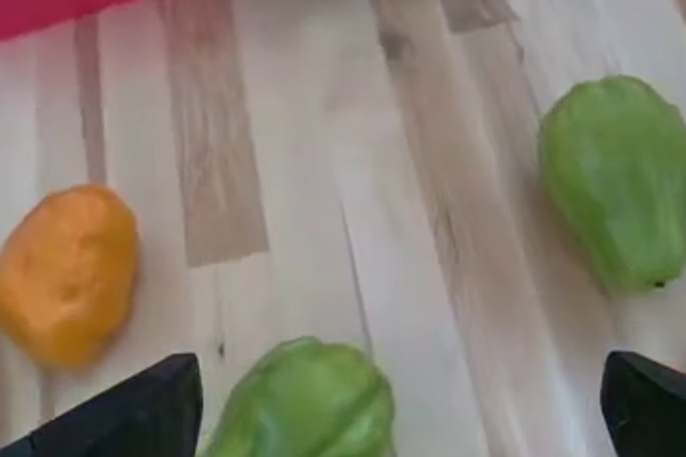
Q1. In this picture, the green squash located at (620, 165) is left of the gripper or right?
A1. right

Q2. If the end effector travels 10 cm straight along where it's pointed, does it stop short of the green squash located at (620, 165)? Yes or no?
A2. Yes

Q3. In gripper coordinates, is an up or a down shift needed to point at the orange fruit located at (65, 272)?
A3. down

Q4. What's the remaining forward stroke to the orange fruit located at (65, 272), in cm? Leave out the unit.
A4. 18.3

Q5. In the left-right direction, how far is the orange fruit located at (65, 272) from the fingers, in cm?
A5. left: 14.1

